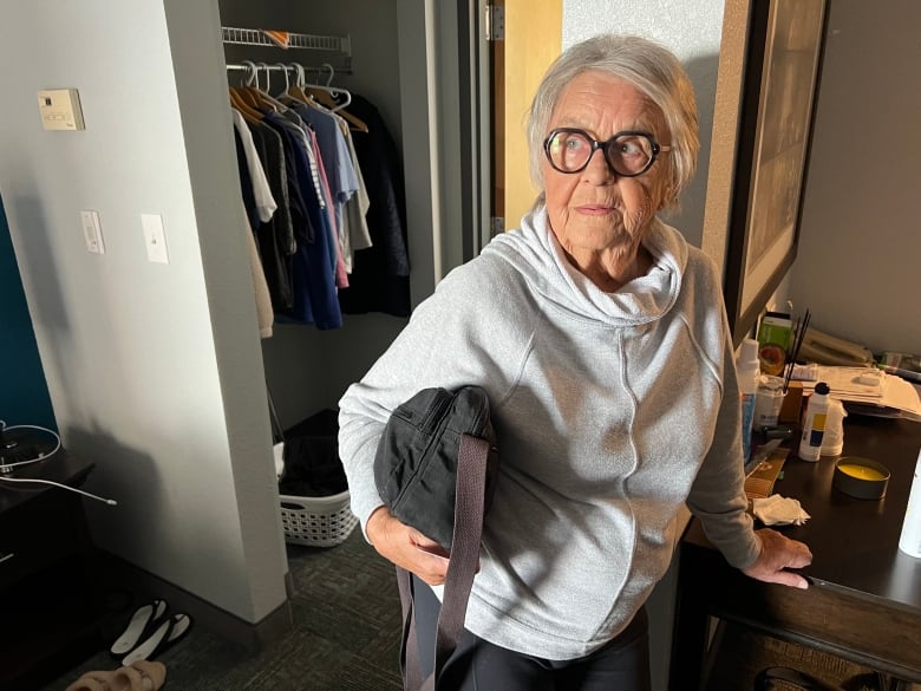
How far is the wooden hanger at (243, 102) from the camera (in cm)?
227.7
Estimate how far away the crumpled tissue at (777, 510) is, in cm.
118.8
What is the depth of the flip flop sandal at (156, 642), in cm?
193.6
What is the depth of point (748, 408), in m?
1.346
